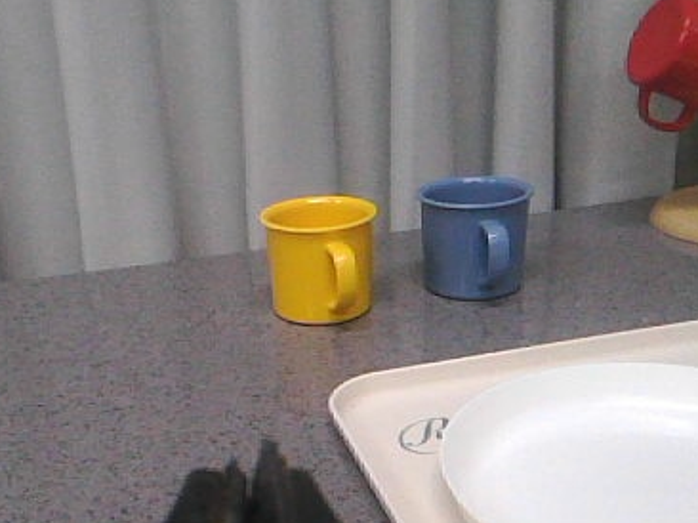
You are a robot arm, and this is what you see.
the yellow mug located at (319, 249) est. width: 6.9 centimetres
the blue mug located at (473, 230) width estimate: 6.8 centimetres
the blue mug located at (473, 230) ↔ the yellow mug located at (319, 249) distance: 10.7 centimetres
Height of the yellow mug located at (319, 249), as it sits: 6.9 centimetres
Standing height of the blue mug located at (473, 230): 6.9 centimetres
